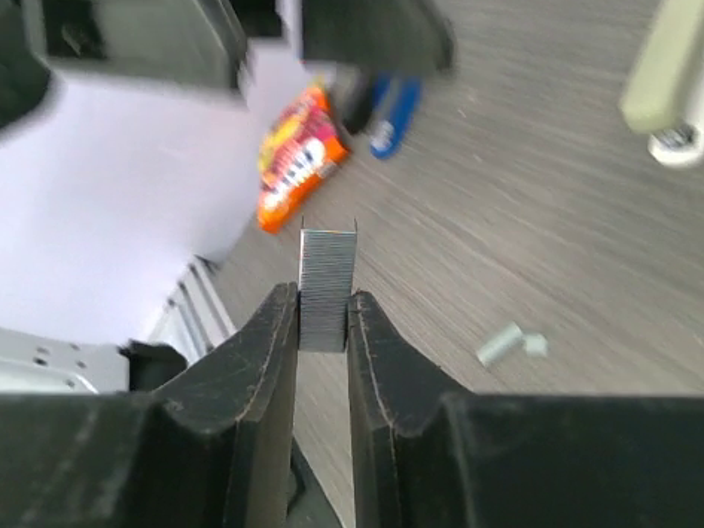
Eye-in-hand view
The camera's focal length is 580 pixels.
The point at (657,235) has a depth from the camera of 0.339 meters.
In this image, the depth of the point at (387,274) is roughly 0.500 meters.
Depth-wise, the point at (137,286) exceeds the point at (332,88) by 0.108 meters.
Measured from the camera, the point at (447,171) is 0.487 meters away.
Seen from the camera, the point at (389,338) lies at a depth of 0.107 meters.
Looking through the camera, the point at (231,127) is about 0.730 meters away.
